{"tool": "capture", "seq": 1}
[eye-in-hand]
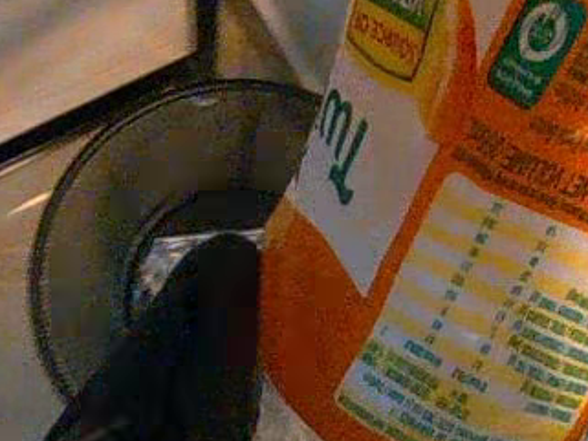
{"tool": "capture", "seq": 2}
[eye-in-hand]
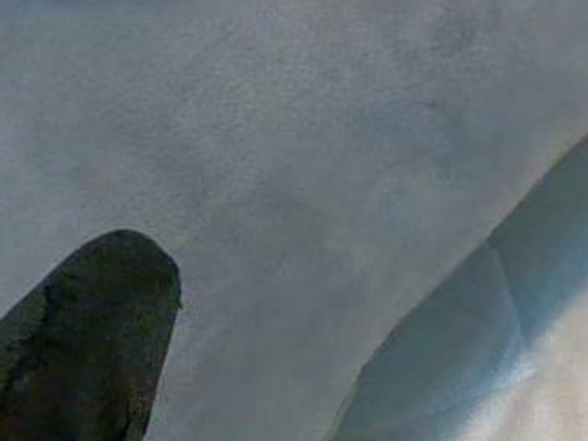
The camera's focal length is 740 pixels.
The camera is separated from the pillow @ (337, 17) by 22 cm.
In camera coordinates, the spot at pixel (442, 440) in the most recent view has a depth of 28 cm.
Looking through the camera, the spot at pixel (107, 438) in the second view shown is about 7 cm away.
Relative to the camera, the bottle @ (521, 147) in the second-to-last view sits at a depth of 6 cm.
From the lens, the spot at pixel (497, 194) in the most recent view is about 26 cm away.
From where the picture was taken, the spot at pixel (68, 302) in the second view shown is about 8 cm away.
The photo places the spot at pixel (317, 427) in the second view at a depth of 25 cm.
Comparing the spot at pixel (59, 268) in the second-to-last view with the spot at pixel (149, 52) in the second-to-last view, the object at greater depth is the spot at pixel (149, 52) in the second-to-last view.
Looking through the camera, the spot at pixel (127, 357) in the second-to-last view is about 7 cm away.
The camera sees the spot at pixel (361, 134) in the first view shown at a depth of 7 cm.
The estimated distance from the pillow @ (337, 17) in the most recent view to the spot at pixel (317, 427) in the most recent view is 13 cm.
